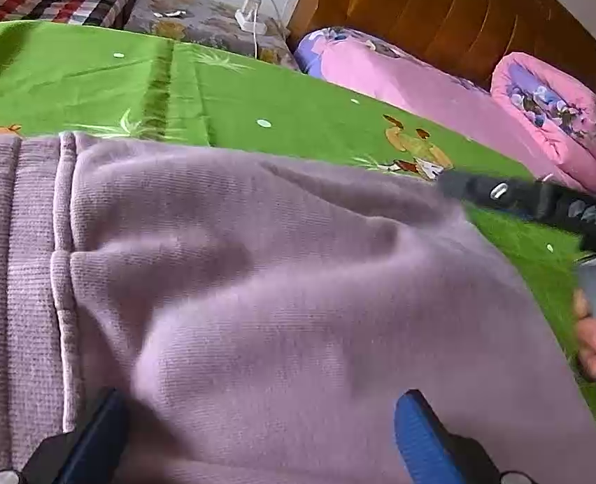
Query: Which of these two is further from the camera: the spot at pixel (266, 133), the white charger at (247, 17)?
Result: The white charger at (247, 17)
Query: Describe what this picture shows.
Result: A mauve piece of ribbed-edged fabric lies on a bright green patterned bed cover, with gripper tips at the bottom, a hand and a dark tool at the right, and pink bedding in the background.
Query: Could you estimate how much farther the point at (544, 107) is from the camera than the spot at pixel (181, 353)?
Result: 123.1cm
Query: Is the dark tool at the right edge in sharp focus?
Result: No, it looks somewhat blurry.
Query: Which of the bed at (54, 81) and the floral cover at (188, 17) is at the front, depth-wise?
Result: The bed
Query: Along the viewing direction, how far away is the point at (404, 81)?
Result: 108.8cm
